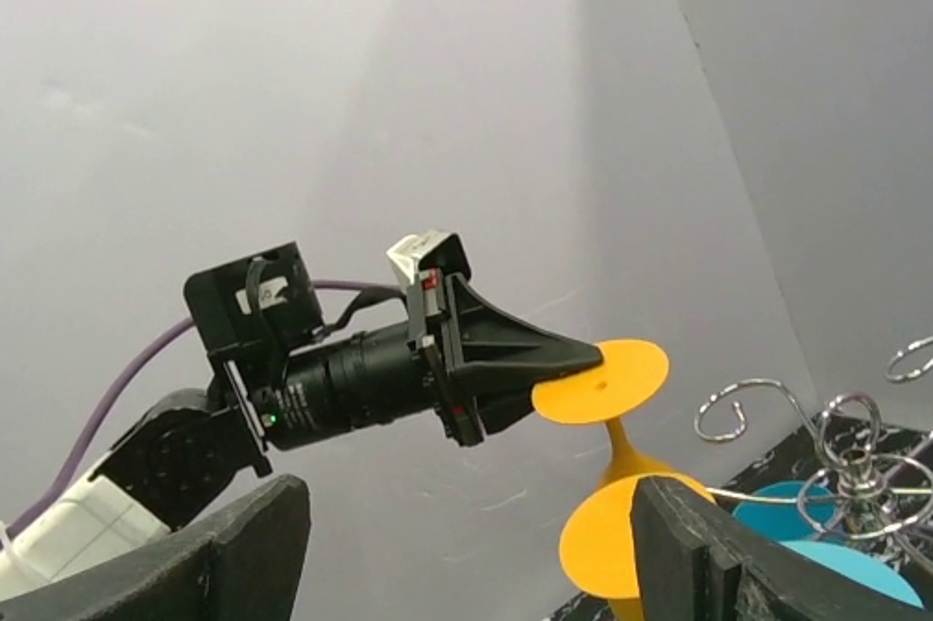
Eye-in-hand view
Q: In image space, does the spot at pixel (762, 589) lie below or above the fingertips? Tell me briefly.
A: In the image, the spot at pixel (762, 589) is below the fingertips.
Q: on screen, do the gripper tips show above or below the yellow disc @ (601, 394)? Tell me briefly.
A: In the picture, the gripper tips are below the yellow disc @ (601, 394).
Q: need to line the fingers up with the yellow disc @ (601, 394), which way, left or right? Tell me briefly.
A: For the yellow disc @ (601, 394), it's right.
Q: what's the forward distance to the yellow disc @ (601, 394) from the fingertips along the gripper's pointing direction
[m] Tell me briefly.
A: I'd say 0.165 metres.
